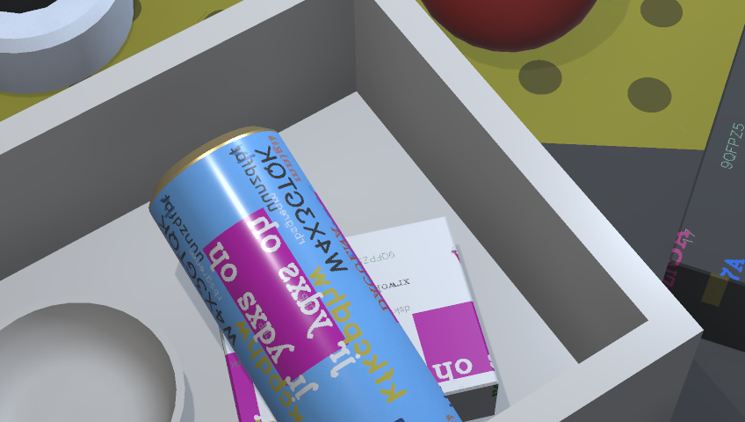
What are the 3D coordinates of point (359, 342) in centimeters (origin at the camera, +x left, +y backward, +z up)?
(0.4, -50.6, -4.3)

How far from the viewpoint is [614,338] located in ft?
1.74

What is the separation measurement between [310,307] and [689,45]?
0.24 meters

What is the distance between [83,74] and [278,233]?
0.546ft

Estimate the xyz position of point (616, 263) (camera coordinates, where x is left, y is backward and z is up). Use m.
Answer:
(-0.080, -0.511, -0.017)

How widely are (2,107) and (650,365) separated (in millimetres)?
298

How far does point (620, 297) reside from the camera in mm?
509

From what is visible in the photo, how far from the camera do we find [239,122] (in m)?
0.61

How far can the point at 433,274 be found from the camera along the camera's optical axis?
56.0 cm

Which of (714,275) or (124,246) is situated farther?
(124,246)

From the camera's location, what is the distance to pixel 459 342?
545mm

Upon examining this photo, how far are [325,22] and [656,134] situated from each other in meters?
0.14

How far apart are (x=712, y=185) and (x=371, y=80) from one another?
142 mm

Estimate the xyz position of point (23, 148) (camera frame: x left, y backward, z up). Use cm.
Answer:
(12.2, -54.0, 2.2)

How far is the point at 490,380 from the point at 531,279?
1.99 inches

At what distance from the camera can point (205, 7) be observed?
667 millimetres

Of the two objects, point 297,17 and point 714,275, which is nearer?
point 714,275

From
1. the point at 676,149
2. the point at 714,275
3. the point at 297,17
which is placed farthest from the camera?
the point at 676,149

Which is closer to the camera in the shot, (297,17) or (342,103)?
(297,17)

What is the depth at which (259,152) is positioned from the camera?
1.723 feet

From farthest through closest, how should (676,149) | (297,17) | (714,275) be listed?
(676,149) → (297,17) → (714,275)

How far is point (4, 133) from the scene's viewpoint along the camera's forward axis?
0.54 metres

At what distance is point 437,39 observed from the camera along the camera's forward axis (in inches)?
22.10
